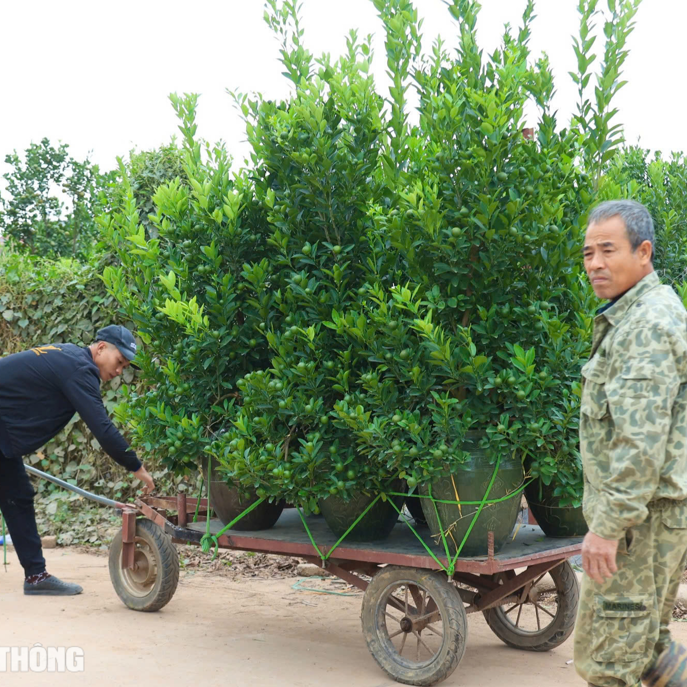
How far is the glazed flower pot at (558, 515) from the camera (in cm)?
446.9
